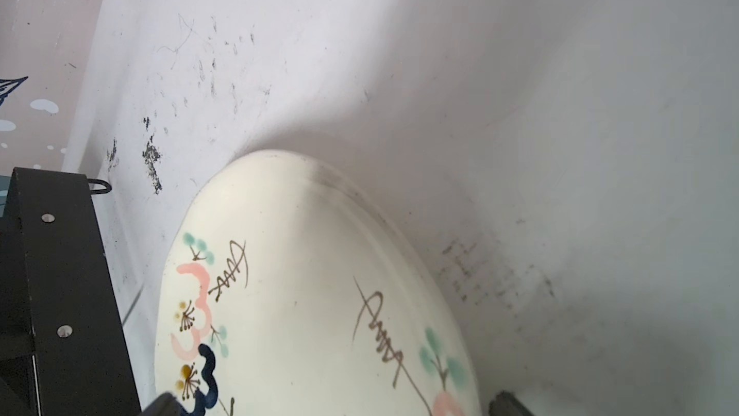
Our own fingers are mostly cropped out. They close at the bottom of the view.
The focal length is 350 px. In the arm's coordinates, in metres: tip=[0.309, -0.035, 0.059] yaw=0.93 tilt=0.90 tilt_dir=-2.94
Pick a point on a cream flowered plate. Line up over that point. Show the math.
Cream flowered plate: pixel (314, 361)
Where the gripper would land: (400, 373)
Error right in the picture ≈ -0.044 m
Error up in the picture ≈ -0.006 m, after correcting for the viewing angle (in raw pixels, the point is above the landing spot)
Picture right, in the arm's axes = (cos(yaw), sin(yaw)) = (cos(0.93), sin(0.93)) = (0.598, 0.802)
Picture up, in the arm's axes = (-sin(yaw), cos(yaw)) = (-0.802, 0.598)
Move = error right × picture right + error up × picture up = -0.044 × (0.598, 0.802) + (-0.006) × (-0.802, 0.598) = (-0.021, -0.039) m
Goal = tip + move = (0.309, -0.035) + (-0.021, -0.039) = (0.288, -0.074) m
Distance to move = √((-0.021)² + (-0.039)²) = 0.044 m
Lined up before moving (within 0.02 m)? 0.044 ≥ 0.02, so no
